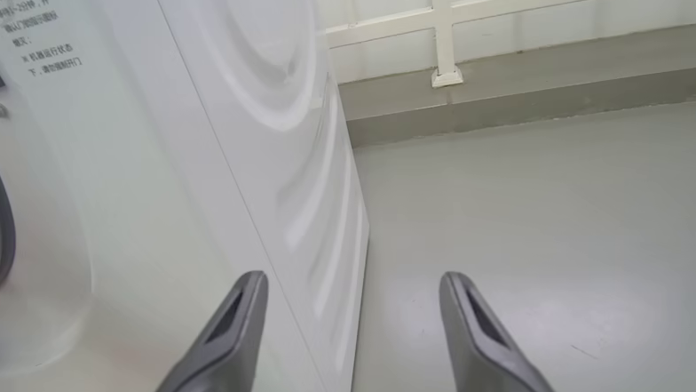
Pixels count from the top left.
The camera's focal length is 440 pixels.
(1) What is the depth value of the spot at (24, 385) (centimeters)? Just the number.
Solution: 38.3
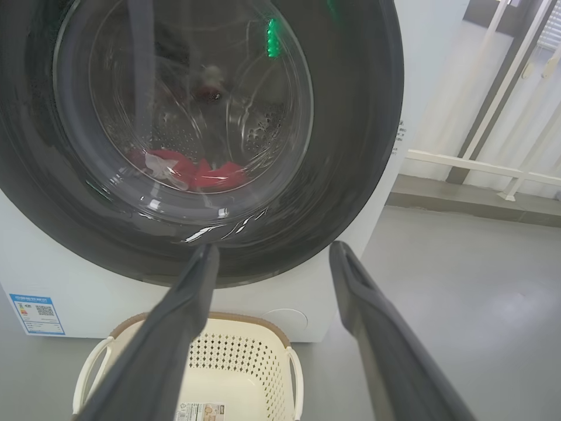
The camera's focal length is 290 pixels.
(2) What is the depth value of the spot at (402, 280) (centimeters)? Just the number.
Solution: 87.8
